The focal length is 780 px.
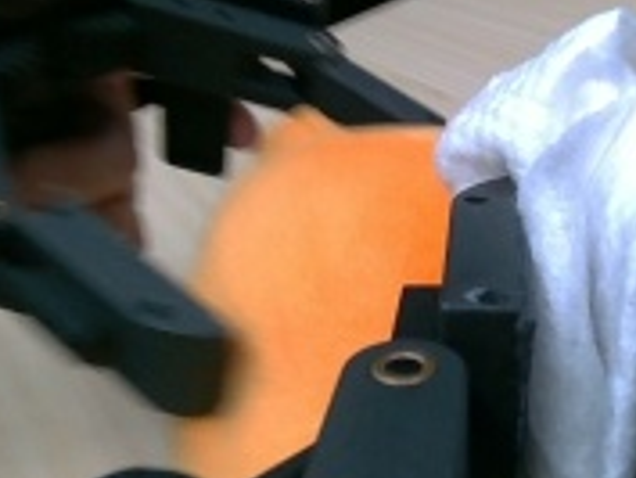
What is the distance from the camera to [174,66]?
0.629 ft

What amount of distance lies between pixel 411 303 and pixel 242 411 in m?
0.04

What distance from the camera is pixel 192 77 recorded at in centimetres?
19.2

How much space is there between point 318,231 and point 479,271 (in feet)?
0.18

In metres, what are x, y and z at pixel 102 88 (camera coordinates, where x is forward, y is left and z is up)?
(0.209, 0.053, 0.038)

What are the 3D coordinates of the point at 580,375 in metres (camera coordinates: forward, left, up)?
(0.079, -0.027, -0.014)

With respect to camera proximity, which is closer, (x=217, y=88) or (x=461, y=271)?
(x=461, y=271)

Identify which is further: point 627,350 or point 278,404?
point 278,404

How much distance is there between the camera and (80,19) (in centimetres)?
18.9

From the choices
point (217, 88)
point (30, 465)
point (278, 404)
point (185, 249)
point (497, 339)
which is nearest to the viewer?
point (497, 339)

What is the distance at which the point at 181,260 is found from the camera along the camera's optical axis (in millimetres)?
378

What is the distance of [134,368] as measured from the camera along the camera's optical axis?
0.12 metres

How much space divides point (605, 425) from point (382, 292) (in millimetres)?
48

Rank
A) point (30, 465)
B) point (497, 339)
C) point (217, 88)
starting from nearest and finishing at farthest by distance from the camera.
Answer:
point (497, 339) < point (217, 88) < point (30, 465)

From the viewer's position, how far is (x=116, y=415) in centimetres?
30.4

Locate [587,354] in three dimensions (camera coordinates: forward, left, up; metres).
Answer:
(0.079, -0.028, -0.012)

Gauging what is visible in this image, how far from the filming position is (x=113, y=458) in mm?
287

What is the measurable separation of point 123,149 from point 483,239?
151 mm

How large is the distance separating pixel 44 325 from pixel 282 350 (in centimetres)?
4.5

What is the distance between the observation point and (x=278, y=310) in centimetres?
12.2

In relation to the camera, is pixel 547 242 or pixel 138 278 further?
pixel 138 278

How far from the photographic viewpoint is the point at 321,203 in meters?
0.14
